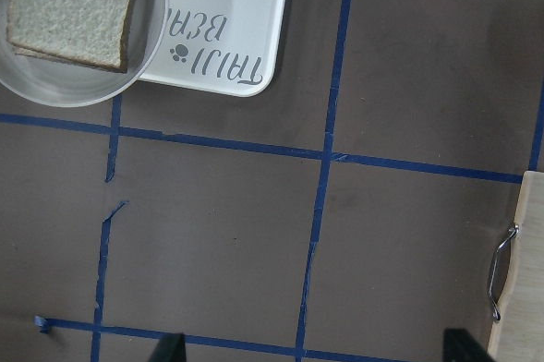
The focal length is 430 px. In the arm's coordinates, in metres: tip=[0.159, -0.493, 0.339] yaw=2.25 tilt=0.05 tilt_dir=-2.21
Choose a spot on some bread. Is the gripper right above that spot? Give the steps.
Bread: pixel (69, 11)
Where the gripper would land: (295, 223)
Offset right in the picture: about -0.200 m
Offset up in the picture: about 0.209 m
Picture right, in the arm's axes = (cos(yaw), sin(yaw)) = (cos(2.25), sin(2.25)) = (-0.628, 0.778)
Picture up, in the arm's axes = (-sin(yaw), cos(yaw)) = (-0.778, -0.628)
Move = offset right * picture right + offset up * picture up = -0.200 * (-0.628, 0.778) + 0.209 * (-0.778, -0.628) = (-0.037, -0.287) m
Target = tip + move = (0.159, -0.493) + (-0.037, -0.287) = (0.122, -0.780) m
Length of the move = sqrt((-0.037)^2 + (-0.287)^2) = 0.289 m
Lined up (within 0.02 m)? 0.289 >= 0.02, so no
